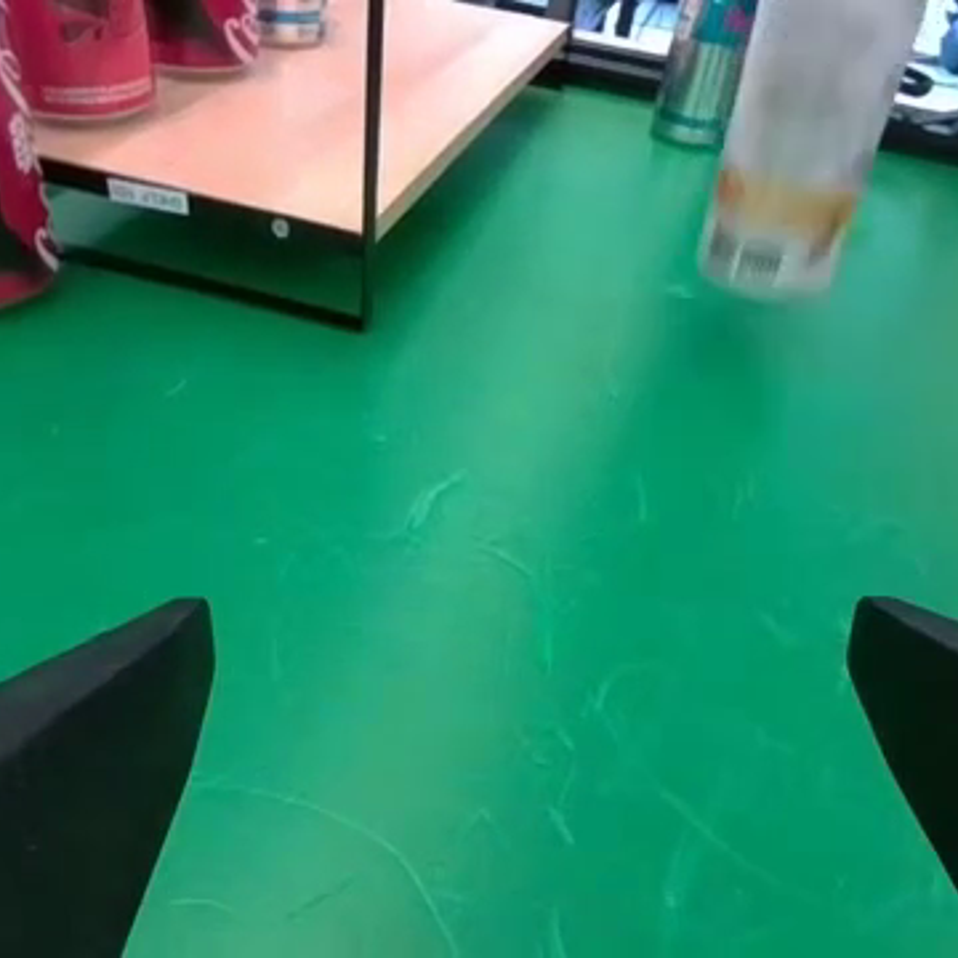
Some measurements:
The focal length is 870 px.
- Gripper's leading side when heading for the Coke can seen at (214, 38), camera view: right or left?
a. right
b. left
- b.
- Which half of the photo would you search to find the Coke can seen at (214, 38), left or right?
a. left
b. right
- a.
